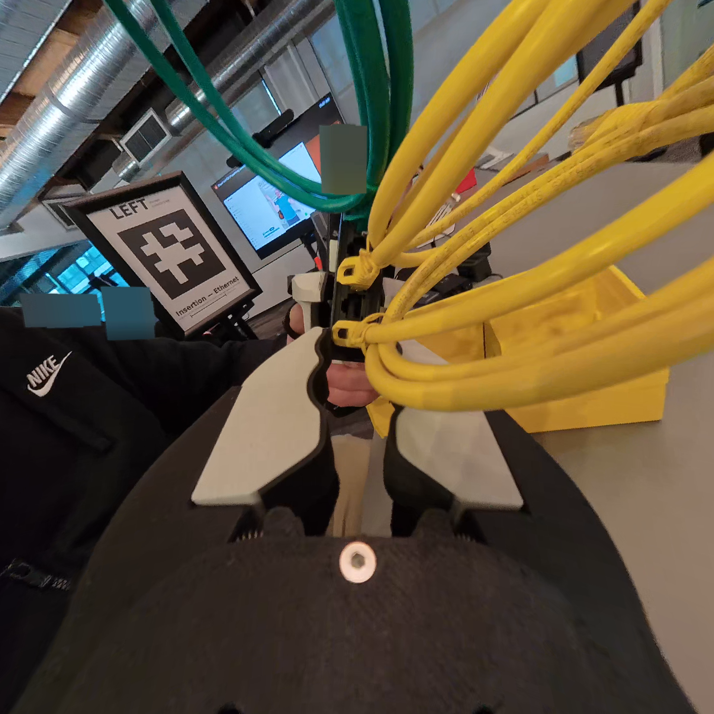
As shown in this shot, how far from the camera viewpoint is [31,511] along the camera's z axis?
0.787 ft

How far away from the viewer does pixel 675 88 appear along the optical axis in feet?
0.214

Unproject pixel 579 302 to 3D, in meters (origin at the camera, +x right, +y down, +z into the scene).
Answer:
(0.307, -0.075, 0.414)

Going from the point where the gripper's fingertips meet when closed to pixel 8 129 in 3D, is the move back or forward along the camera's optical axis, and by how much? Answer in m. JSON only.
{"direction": "forward", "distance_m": 3.021}

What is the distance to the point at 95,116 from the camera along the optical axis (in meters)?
2.920

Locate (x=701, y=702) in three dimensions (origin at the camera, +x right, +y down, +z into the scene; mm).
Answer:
(184, 185, 160)

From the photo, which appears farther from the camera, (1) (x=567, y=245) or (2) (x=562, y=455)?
(1) (x=567, y=245)

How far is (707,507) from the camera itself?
0.219 m

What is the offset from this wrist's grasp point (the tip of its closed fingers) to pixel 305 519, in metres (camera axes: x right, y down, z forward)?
(-0.060, 0.196, 0.199)

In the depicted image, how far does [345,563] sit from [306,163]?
383.5 cm

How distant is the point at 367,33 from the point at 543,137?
103 millimetres

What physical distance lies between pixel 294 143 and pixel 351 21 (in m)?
3.815

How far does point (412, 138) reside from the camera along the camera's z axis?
69mm

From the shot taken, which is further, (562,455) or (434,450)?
(562,455)

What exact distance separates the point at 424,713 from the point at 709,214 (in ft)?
2.585

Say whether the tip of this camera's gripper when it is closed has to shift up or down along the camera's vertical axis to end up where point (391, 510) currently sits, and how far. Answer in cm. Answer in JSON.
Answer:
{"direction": "down", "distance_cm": 18.6}

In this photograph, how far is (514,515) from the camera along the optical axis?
0.060 m

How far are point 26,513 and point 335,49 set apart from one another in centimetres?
539.1

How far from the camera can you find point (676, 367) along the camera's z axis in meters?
0.313

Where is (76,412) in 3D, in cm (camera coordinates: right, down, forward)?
(-27.1, 5.4, 28.9)

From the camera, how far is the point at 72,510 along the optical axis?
0.846ft

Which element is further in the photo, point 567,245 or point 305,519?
point 567,245

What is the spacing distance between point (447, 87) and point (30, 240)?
19.885 ft

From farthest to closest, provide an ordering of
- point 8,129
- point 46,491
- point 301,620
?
1. point 8,129
2. point 46,491
3. point 301,620

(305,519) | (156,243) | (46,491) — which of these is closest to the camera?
(46,491)

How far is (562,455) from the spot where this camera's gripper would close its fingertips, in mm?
279

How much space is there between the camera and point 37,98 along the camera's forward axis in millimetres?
2709
